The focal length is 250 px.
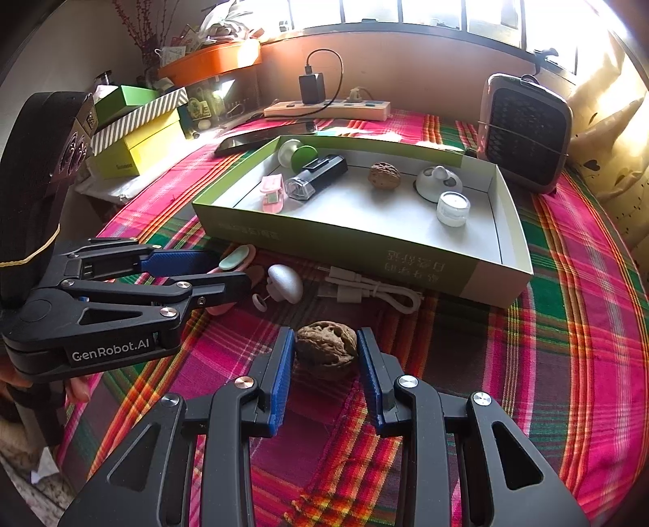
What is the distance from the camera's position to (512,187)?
0.217 meters

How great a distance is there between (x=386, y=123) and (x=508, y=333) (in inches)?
15.39

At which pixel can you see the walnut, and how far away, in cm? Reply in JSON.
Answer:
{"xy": [327, 349], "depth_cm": 10.4}

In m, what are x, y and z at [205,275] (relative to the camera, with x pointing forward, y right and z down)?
(0.125, -0.064, 0.002)

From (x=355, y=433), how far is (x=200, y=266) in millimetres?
145

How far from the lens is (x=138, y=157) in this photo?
354 millimetres

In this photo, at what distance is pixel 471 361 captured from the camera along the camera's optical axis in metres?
0.113

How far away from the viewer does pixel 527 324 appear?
0.119 metres

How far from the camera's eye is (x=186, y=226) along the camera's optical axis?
0.221m

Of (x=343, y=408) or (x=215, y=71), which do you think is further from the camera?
(x=215, y=71)

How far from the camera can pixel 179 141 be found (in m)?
0.434

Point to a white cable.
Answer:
[371,293]

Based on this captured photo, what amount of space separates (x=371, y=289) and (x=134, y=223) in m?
0.298

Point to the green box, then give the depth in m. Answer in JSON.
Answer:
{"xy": [365, 251], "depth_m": 0.139}

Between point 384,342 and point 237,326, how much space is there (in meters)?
0.087

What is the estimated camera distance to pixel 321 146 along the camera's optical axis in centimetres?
24.6

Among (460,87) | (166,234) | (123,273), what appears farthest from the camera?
(460,87)

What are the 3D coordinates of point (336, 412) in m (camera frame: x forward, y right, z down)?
(0.107, 0.007, 0.068)

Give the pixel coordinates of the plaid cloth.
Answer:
(568, 345)

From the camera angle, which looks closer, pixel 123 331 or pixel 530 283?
pixel 123 331

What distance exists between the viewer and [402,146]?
0.214 metres
